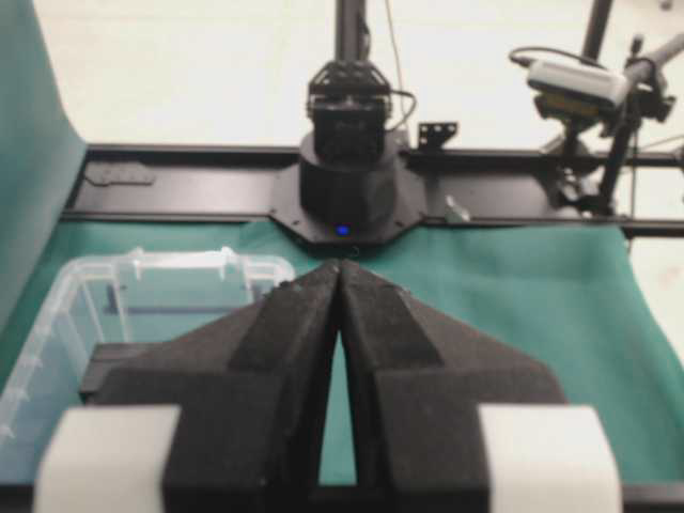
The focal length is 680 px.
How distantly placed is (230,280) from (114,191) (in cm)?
40.4

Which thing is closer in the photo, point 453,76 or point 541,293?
point 541,293

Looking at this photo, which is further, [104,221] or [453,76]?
[453,76]

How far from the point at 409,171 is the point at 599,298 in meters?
0.297

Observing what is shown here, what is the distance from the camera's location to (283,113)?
227.4cm

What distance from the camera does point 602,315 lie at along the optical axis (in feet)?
0.371

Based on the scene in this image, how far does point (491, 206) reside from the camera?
0.886 metres

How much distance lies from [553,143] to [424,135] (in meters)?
0.184

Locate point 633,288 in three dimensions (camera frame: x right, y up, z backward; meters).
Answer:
(0.339, -0.042, -0.762)

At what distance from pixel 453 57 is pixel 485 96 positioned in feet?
1.149

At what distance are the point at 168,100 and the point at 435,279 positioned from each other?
5.774 feet

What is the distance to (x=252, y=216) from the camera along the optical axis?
0.865 m

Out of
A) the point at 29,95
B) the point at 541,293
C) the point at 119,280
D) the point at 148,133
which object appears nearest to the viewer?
the point at 541,293

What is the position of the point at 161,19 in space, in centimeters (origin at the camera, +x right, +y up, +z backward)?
(-72.3, 98.9, -290.1)

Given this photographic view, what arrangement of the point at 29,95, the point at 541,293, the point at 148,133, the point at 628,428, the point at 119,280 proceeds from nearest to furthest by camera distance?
the point at 628,428 → the point at 541,293 → the point at 119,280 → the point at 29,95 → the point at 148,133

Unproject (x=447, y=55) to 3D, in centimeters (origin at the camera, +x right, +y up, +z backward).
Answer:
(44.7, 75.6, -262.3)

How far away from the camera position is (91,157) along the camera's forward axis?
0.970 m

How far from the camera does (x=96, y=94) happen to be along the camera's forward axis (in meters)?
2.336

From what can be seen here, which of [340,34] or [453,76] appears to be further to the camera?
[453,76]

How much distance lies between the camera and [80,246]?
2.684 feet

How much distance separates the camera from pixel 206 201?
0.898 m

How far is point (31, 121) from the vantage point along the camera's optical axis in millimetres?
808

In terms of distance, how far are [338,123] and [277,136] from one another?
139.0cm
